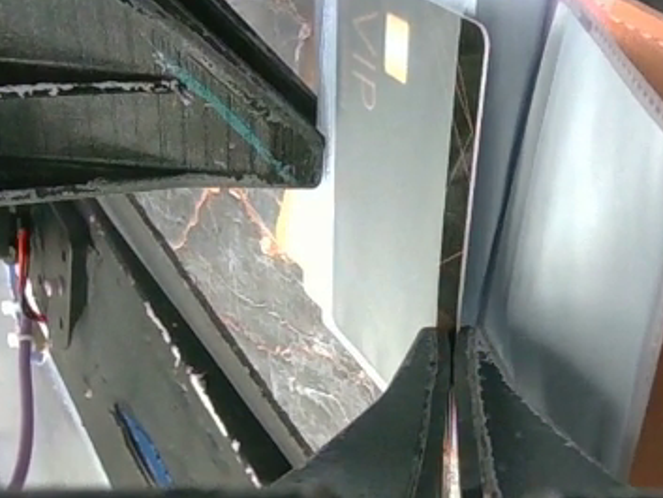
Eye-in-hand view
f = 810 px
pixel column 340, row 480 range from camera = 8 cm
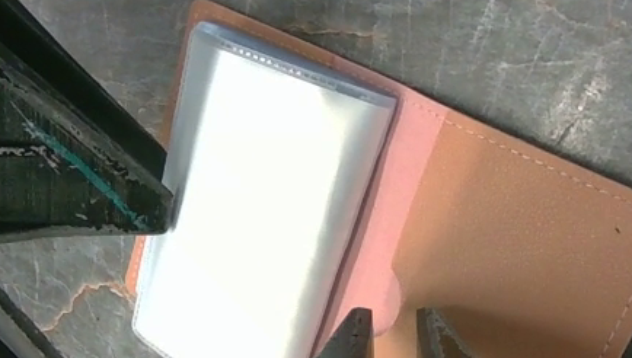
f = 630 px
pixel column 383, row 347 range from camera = 16 cm
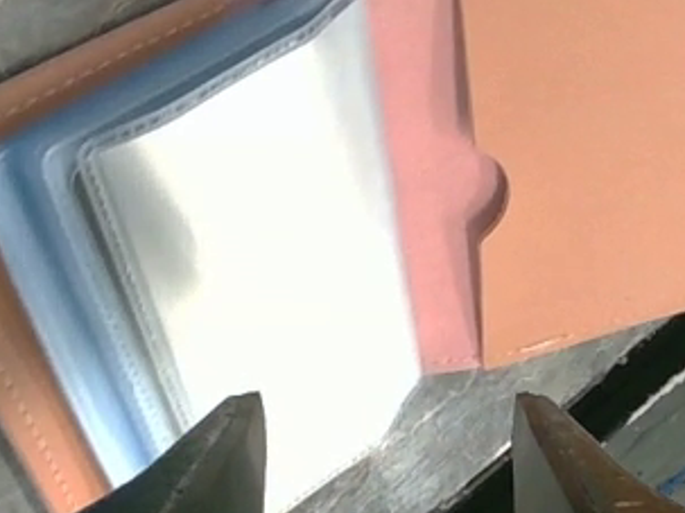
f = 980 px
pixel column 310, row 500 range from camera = 23 cm
